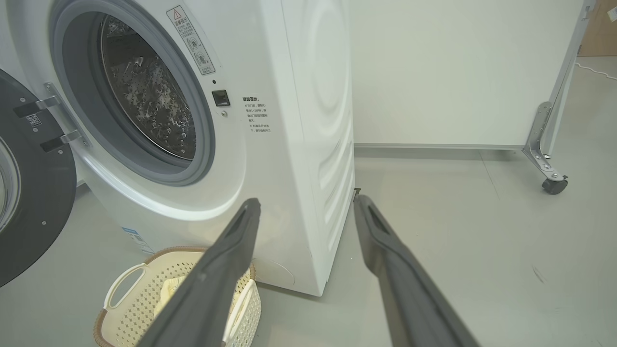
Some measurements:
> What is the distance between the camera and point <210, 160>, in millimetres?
Roughly 418 mm from the viewpoint.
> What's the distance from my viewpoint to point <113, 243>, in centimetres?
I'd say 82.2 cm.
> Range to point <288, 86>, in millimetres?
Point <288, 86> sits about 306 mm away.
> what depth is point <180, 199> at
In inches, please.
20.5 in or so.
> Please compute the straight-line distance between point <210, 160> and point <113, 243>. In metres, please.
They're about 0.715 m apart.
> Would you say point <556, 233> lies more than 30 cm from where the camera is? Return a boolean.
True
